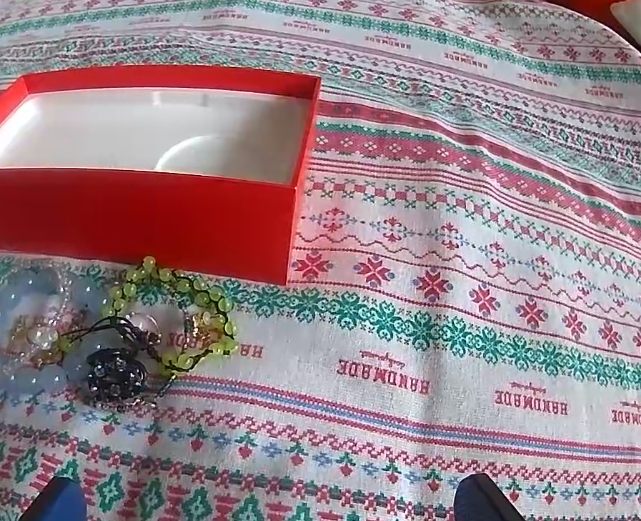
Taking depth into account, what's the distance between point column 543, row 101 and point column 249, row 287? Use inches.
Around 12.7 in
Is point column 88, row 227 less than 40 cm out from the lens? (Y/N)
Y
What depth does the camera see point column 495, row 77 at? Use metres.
Around 0.354 m
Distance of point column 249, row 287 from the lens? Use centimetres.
Around 19.2 cm
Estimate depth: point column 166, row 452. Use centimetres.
Around 14.3 cm
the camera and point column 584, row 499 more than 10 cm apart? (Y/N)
Y
